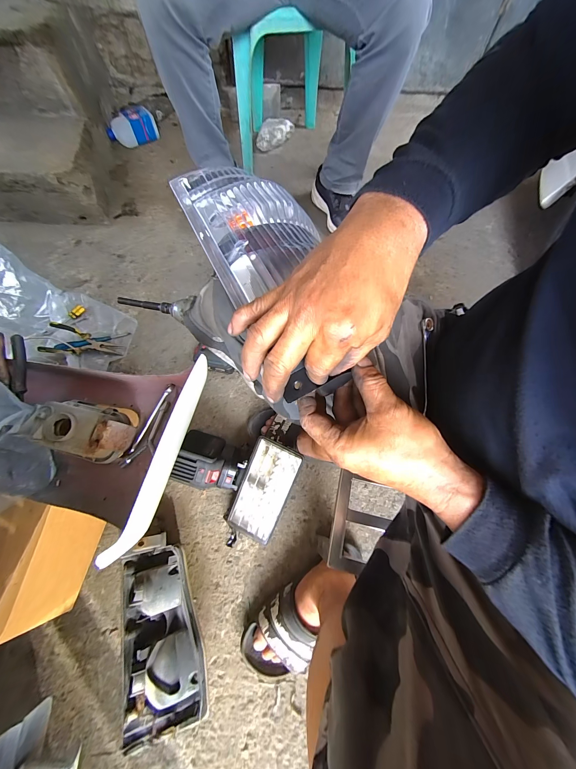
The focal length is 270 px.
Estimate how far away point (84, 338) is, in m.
0.750
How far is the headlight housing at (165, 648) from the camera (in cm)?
51.6
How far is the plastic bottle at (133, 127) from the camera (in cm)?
115.7
